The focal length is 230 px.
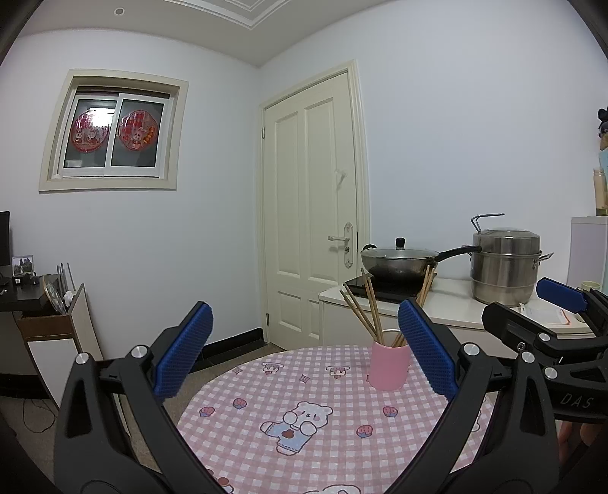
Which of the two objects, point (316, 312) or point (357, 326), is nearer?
point (357, 326)

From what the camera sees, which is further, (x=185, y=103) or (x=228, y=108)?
(x=228, y=108)

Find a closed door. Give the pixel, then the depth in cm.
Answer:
(311, 205), 146.7 cm

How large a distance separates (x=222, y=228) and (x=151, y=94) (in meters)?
1.184

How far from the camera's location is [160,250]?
1317 mm

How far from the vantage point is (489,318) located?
0.097 metres

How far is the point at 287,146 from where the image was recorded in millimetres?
1588

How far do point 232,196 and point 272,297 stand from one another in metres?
0.828

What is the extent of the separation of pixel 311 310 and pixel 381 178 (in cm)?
94.2

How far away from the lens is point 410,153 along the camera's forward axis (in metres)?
1.019

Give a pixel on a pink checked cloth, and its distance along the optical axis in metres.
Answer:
[304, 417], 0.310 metres

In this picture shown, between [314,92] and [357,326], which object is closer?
[357,326]

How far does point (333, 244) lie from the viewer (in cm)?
135.9

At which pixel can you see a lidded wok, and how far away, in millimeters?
(399, 262), 739 millimeters

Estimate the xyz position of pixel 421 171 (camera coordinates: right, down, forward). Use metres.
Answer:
(0.546, -0.296, 0.991)

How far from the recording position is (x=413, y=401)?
1.038ft

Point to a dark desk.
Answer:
(22, 296)

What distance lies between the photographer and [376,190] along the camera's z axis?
1.161 m

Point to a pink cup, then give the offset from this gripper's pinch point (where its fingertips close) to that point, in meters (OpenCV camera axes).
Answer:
(388,366), offset (0.153, 0.208, 0.234)

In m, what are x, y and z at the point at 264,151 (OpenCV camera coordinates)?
(-0.319, -0.643, 1.754)

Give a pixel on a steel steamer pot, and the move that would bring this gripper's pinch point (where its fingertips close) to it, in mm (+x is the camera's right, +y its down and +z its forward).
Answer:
[505,265], offset (599, 61, 380)

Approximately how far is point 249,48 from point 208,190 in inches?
50.82

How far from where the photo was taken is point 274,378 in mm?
430
